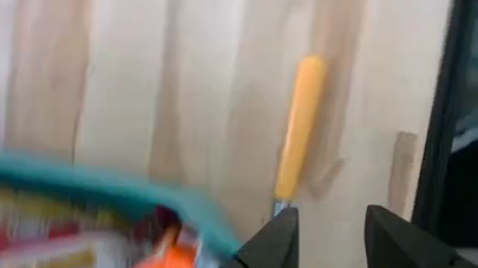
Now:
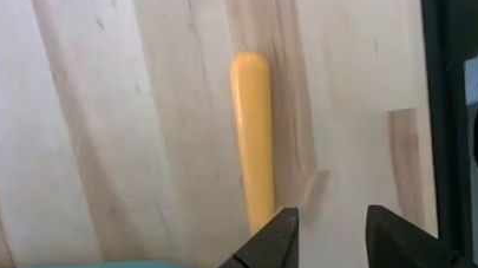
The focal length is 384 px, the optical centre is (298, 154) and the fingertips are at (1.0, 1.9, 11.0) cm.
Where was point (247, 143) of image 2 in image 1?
[294, 123]
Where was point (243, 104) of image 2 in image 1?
[300, 93]
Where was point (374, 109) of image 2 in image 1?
[390, 126]
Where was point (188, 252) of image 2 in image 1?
[217, 196]
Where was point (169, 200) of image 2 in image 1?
[218, 150]
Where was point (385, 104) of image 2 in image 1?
[398, 125]
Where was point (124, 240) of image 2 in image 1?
[172, 172]
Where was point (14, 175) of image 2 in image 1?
[105, 95]
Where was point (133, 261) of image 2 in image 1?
[173, 189]
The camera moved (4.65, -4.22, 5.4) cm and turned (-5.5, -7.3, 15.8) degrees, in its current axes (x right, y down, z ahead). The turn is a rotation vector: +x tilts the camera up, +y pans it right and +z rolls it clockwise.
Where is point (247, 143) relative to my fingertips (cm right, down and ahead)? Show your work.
Match in image 1: (294, 123)
Lens distortion: small
Corrected for the turn = (294, 123) rotated by (5.5, 7.3, -15.8) degrees = (329, 81)
Disparity in x = 329 - 247 = 82 px
Pixels from centre = 329 - 298 = 31 px
Depth = (focal length * move right - pixels from centre * move ahead) / disparity = (384 * 4.65 - 31 * 5.4) / 82 = (1785.6 - 167.4) / 82 = 1618.2 / 82 = 19.7 cm
Right of the camera = (x - centre x) * depth / focal length = (247 - 298) * 19.7 / 384 = -2.6 cm
Down from the camera = (y - centre y) * depth / focal length = (143 - 154) * 19.7 / 384 = -0.6 cm
Offset = (right, down, depth) - fingertips = (-2.6, -0.6, 19.7) - (1.0, 1.9, 11.0) = (-3.6, -2.5, 8.7) cm
Would the fingertips close on that exact spot? no
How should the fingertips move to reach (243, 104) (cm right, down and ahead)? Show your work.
Match in image 1: (300, 93)
Lens distortion: small
Corrected for the turn = (300, 93) rotated by (5.5, 7.3, -15.8) degrees = (327, 49)
Disparity in x = 327 - 243 = 84 px
Pixels from centre = 327 - 298 = 29 px
Depth = (focal length * move right - pixels from centre * move ahead) / disparity = (384 * 4.65 - 29 * 5.4) / 84 = (1785.6 - 156.6) / 84 = 1629 / 84 = 19.4 cm
Right of the camera = (x - centre x) * depth / focal length = (243 - 298) * 19.4 / 384 = -2.8 cm
Down from the camera = (y - centre y) * depth / focal length = (104 - 154) * 19.4 / 384 = -2.5 cm
Offset = (right, down, depth) - fingertips = (-2.8, -2.5, 19.4) - (1.0, 1.9, 11.0) = (-3.8, -4.4, 8.4) cm
Would the fingertips close on that exact spot? no
